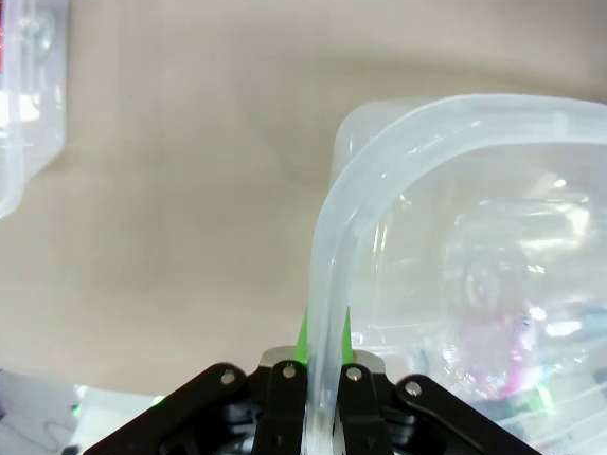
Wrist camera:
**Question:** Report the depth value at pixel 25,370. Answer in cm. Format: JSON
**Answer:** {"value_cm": 40.1}

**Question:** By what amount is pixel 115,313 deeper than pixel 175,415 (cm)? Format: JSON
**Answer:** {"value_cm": 26.7}

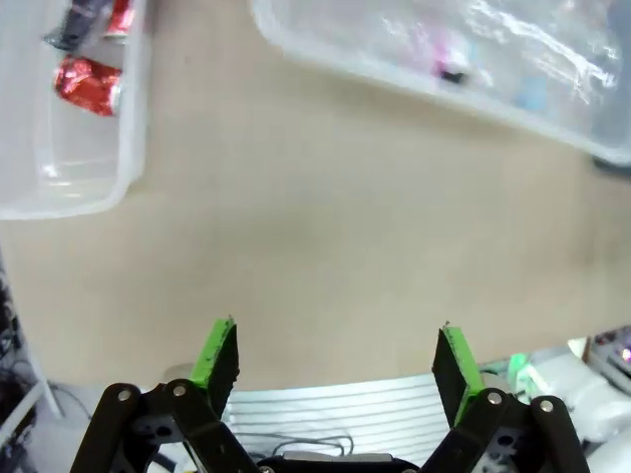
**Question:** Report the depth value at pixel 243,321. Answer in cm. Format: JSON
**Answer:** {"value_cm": 44.6}

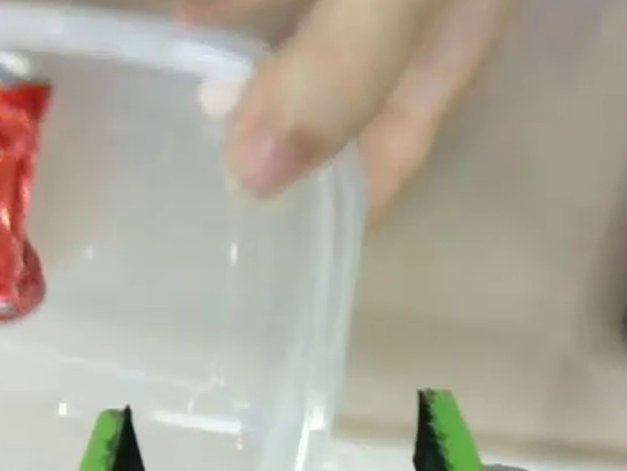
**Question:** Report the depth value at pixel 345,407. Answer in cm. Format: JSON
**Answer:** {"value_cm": 41.6}

